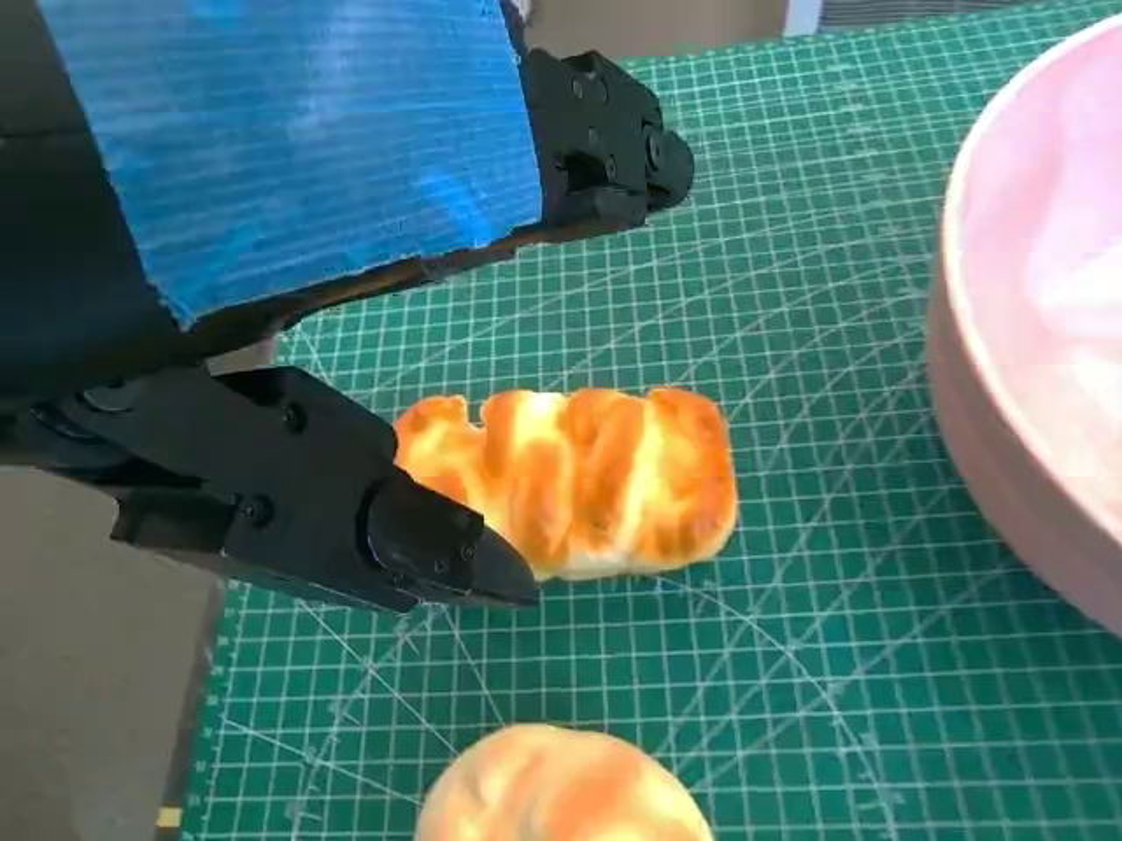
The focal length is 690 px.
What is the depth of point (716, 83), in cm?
33.4
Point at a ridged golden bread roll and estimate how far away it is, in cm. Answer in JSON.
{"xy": [570, 477], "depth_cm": 20.3}
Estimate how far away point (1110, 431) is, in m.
0.218
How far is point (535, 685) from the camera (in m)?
0.217
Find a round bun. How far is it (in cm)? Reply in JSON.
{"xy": [558, 789], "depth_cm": 16.8}
